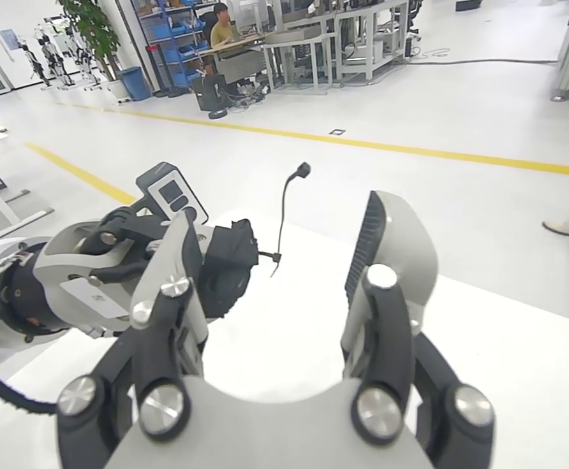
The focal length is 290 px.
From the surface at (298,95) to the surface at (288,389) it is 387 cm.
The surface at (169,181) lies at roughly 24 cm from the camera.
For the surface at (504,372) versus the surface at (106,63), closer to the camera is the surface at (504,372).
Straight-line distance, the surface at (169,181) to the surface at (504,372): 41 cm.
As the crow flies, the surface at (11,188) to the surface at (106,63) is 314 cm.
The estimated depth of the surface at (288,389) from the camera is 36 cm.
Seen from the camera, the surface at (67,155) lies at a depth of 329 cm.
